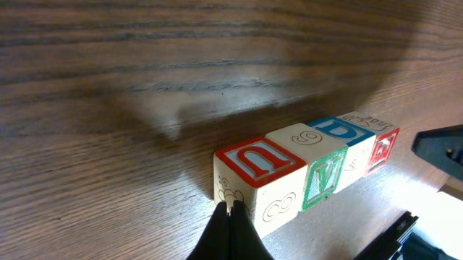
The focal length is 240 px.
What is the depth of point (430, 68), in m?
0.23
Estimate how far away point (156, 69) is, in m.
0.08
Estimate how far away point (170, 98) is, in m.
0.08
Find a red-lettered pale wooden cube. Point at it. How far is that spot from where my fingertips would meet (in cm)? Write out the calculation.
Where the fingertips would meet: pixel (230, 213), depth: about 9.5 cm
Red-lettered pale wooden cube: pixel (259, 172), depth: about 9.4 cm
Forward = object depth - fingertip depth = 9.4 - 9.5 = -0.1 cm
Right of the fingertips: about 1.2 cm
Down from the fingertips: about -1.7 cm
Total distance = sqrt(forward^2 + right^2 + down^2) = sqrt((-0.1)^2 + 1.2^2 + (-1.7)^2) = 2.1 cm
